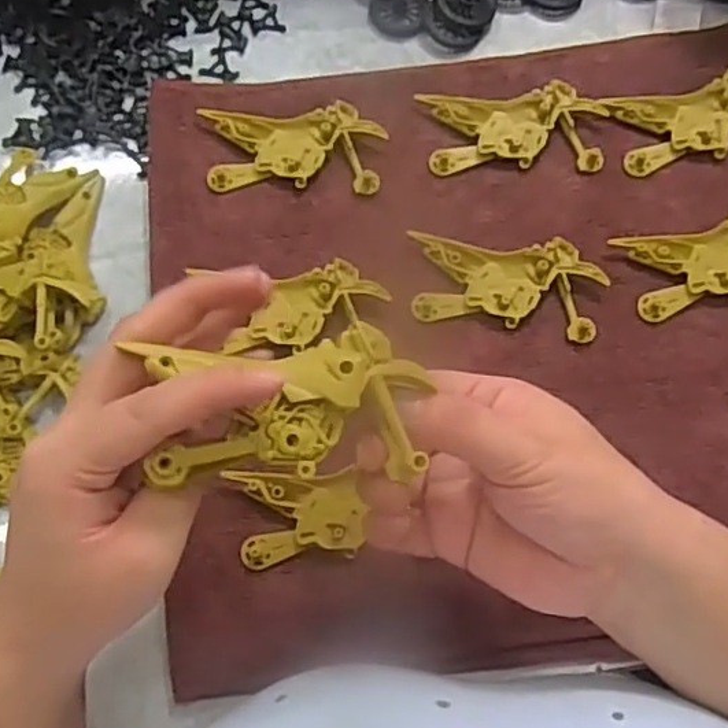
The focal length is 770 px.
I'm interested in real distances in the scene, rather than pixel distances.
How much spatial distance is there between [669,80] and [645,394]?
0.656ft

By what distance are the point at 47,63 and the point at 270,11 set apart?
14.3 centimetres

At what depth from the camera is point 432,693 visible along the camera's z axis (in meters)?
0.299

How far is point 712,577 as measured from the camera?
0.282 m

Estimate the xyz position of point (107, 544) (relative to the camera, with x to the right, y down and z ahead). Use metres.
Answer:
(-0.082, 0.058, 0.245)

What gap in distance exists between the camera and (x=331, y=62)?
19.10 inches

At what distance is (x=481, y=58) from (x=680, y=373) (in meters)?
0.229

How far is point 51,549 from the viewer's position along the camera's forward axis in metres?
0.240

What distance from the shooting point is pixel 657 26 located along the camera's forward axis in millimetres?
496

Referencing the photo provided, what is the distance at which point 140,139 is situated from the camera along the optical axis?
1.527 feet

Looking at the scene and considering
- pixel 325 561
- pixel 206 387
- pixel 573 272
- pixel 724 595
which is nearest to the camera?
pixel 206 387

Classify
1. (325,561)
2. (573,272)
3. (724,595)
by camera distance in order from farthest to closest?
(573,272) → (325,561) → (724,595)

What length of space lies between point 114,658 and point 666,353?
324mm

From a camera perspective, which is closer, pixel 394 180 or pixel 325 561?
pixel 325 561

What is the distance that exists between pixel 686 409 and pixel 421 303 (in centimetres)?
15.0

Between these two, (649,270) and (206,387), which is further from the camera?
(649,270)

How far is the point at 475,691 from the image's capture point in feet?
0.987

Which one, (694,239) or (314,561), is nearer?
(314,561)

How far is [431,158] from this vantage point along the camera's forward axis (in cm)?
45.2

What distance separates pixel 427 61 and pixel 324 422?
1.020 feet

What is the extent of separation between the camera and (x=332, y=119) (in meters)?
0.452

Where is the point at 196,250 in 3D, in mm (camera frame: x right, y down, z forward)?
(-95, -64, 435)

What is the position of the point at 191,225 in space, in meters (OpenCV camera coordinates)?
(-0.098, -0.079, 0.439)
